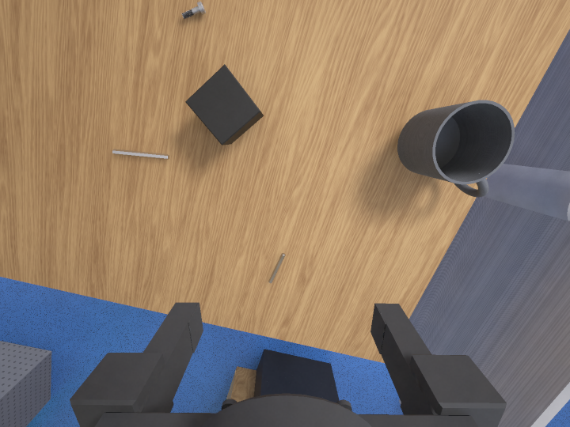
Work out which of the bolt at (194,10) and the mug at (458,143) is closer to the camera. Should be the bolt.
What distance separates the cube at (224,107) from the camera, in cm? The camera is 26.1 centimetres from the cube at (224,107).
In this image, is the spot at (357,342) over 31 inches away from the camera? Nope.
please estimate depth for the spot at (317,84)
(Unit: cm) The spot at (317,84) sits about 30.8 centimetres away.
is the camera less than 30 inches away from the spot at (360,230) Yep.
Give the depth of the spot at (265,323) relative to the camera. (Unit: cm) Roughly 41.9 centimetres.
